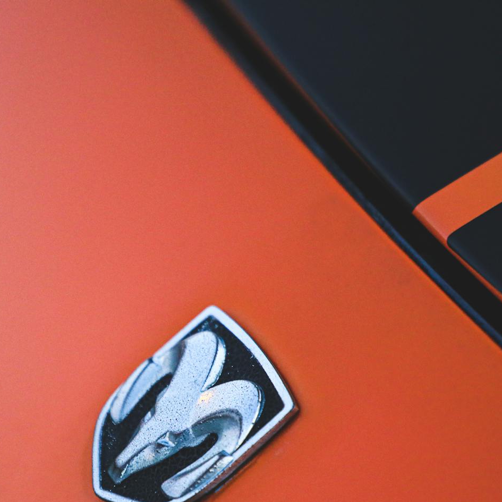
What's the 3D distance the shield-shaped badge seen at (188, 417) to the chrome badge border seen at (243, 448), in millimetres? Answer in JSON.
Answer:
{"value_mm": 19}
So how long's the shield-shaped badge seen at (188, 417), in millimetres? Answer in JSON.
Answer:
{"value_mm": 61}
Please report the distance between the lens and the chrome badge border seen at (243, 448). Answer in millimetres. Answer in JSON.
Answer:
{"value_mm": 236}
